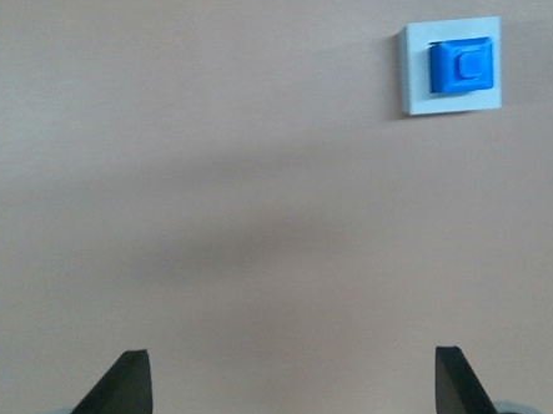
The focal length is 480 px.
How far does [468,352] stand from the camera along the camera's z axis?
60.7 centimetres

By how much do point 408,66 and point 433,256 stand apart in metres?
0.240

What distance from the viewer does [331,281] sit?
0.610m

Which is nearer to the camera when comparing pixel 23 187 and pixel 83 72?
pixel 83 72

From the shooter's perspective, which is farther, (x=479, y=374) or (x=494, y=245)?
(x=479, y=374)

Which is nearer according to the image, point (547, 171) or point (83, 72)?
point (547, 171)

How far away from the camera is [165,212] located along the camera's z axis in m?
0.619

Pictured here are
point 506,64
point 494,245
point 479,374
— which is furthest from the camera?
point 479,374

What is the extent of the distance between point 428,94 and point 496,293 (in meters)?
0.279

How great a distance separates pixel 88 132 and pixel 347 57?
0.328 meters

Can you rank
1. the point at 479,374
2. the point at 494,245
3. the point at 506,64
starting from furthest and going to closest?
1. the point at 479,374
2. the point at 494,245
3. the point at 506,64

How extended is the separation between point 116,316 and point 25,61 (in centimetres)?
33.6

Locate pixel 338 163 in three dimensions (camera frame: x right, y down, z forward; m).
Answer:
(0.076, -0.052, 0.574)

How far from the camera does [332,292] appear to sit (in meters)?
0.613

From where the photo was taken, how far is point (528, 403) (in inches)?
24.12

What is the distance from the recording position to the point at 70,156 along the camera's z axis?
618 millimetres

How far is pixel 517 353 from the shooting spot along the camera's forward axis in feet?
1.962

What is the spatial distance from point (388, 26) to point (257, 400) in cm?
50.9

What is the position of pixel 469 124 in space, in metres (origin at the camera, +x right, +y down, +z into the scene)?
(0.227, -0.097, 0.541)

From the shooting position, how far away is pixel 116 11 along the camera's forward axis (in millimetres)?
568

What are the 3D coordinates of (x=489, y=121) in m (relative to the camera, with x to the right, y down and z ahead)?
(0.250, -0.100, 0.537)

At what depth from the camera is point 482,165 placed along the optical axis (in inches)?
21.63

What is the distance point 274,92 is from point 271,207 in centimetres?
13.9
